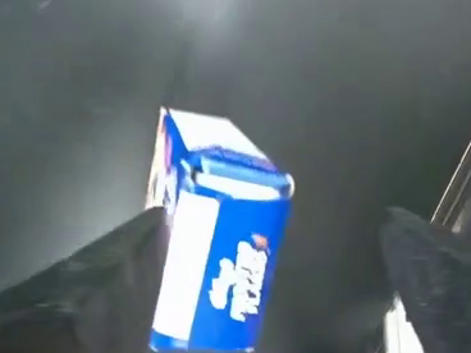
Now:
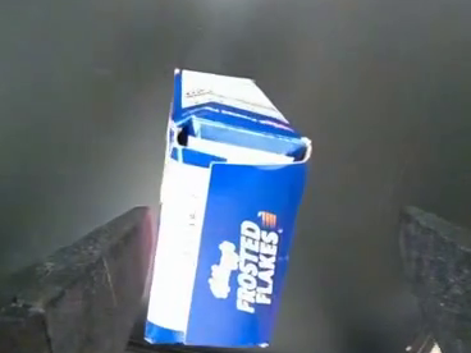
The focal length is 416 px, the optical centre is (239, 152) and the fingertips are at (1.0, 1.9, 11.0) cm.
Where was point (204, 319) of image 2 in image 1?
[204, 327]
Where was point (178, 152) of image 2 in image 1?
[190, 186]
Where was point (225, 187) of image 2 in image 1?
[229, 214]
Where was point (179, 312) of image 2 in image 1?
[184, 321]
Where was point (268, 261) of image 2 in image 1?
[257, 277]
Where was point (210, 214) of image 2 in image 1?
[216, 236]
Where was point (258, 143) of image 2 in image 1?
[252, 178]
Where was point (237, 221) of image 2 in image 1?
[235, 242]
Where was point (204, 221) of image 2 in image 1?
[211, 243]
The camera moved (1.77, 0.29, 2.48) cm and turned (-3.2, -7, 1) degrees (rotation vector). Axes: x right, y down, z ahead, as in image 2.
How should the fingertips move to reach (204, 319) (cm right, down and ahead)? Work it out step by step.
Same point in image 1: (204, 327)
Lens distortion: small
Corrected for the turn = (204, 327) rotated by (3.2, 7, -1) degrees = (258, 300)
Parallax in x = 258 - 204 = 54 px
Pixels from centre = 258 - 239 = 19 px
Depth = (focal length * move right - pixels from centre * move ahead) / parallax = (416 * 1.77 - 19 * 2.48) / 54 = (736.32 - 47.12) / 54 = 689.2 / 54 = 12.8 cm
Right of the camera = (x - centre x) * depth / focal length = (204 - 239) * 12.8 / 416 = -1.1 cm
Down from the camera = (y - centre y) * depth / focal length = (319 - 152) * 12.8 / 416 = 5.1 cm
Offset = (right, down, depth) - fingertips = (-1.1, 5.1, 12.8) - (1.0, 1.9, 11.0) = (-2.1, 3.2, 1.8) cm
Would the fingertips close on that exact spot? no
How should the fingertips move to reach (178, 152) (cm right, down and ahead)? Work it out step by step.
Same point in image 1: (190, 186)
Lens distortion: small
Corrected for the turn = (190, 186) rotated by (3.2, 7, -1) degrees = (242, 163)
Parallax in x = 242 - 178 = 64 px
Pixels from centre = 242 - 239 = 3 px
Depth = (focal length * move right - pixels from centre * move ahead) / parallax = (416 * 1.77 - 3 * 2.48) / 64 = (736.32 - 7.44) / 64 = 728.88 / 64 = 11.4 cm
Right of the camera = (x - centre x) * depth / focal length = (178 - 239) * 11.4 / 416 = -1.7 cm
Down from the camera = (y - centre y) * depth / focal length = (152 - 152) * 11.4 / 416 = 0.0 cm
Offset = (right, down, depth) - fingertips = (-1.7, 0.0, 11.4) - (1.0, 1.9, 11.0) = (-2.7, -1.9, 0.4) cm
Would the fingertips close on that exact spot? maybe
